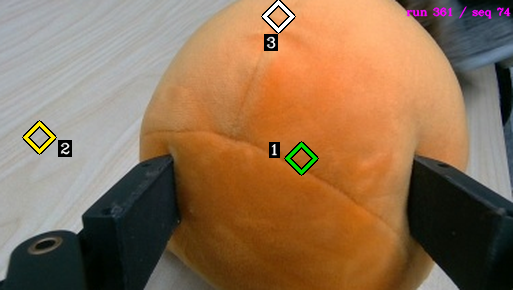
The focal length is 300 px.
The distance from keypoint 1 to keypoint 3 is four centimetres.
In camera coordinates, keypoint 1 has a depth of eight centimetres.
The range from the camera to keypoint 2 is eighteen centimetres.
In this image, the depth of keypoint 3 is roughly eight centimetres.
